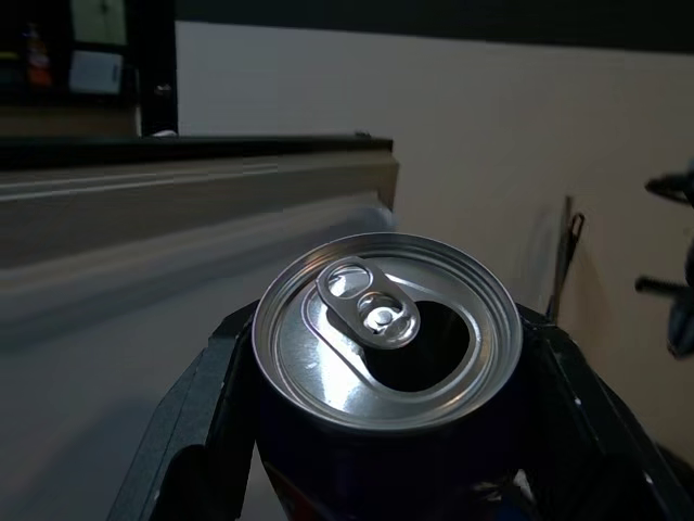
Report the depth value at the spot at pixel <369, 293>.

About 8.2 cm.

Okay, the spot at pixel <339, 241> versus the spot at pixel <149, 435>: which one's closer to the camera?

The spot at pixel <149, 435>.

whether the spot at pixel <437, 424> is farther from the viewer than the spot at pixel <301, 272>
Answer yes or no.

No.

Tell me the distance between the camera and the spot at pixel <204, 364>.

About 7.5 cm.

Looking at this photo, what's the depth of the spot at pixel <398, 326>?

About 7.8 cm.

